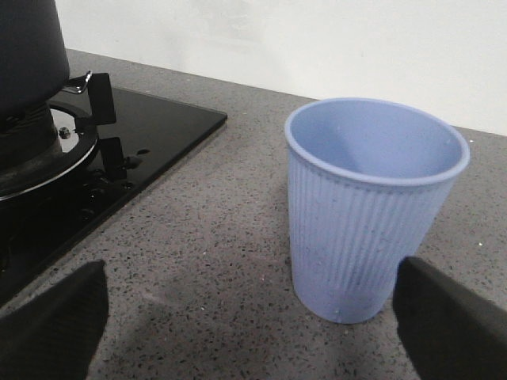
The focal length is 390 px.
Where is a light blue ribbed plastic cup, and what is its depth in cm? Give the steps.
Position in the image: (375, 165)
Edge pixels: (293, 283), (399, 104)
Size in pixels = √((399 - 293)² + (283 - 104)²) = 208 px
True size ≈ 11.7 cm
Depth = focal length × true size / size in pixels = 390 × 11.7 / 208 = 21.9 cm
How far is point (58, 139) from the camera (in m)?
0.346
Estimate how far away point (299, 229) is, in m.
0.194
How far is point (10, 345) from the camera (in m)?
0.071
